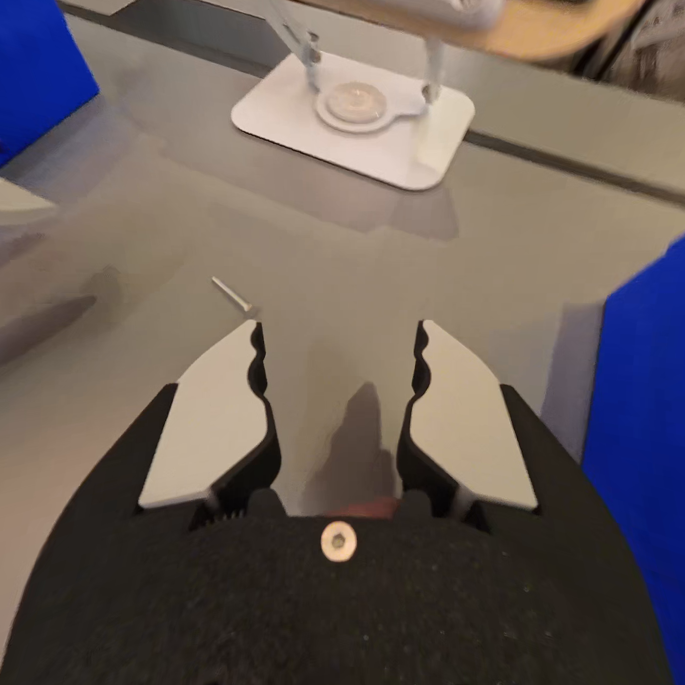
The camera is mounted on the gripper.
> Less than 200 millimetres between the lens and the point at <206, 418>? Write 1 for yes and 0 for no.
1
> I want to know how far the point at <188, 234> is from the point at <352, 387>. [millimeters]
Around 186 millimetres, point to point.
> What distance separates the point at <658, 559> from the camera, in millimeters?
It's about 112 millimetres away.
